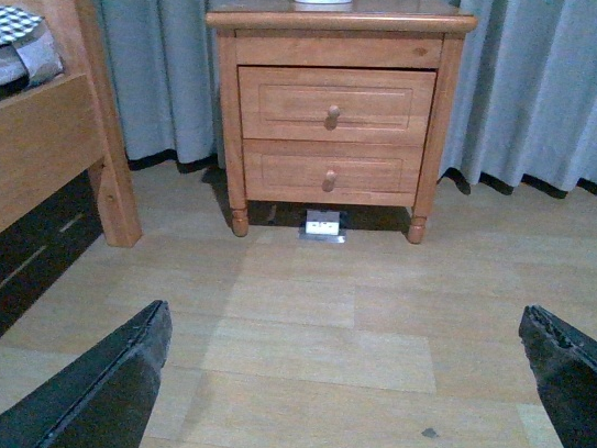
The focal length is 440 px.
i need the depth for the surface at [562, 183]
Approx. 116.8 centimetres.
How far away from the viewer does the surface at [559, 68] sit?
Approx. 104.5 centimetres.
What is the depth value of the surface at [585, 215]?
Approx. 114.7 centimetres.
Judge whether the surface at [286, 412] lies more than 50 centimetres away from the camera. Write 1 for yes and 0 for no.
1
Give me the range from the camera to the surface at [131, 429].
Approx. 8.4 centimetres.
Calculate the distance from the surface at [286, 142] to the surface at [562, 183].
Approx. 78.6 centimetres.
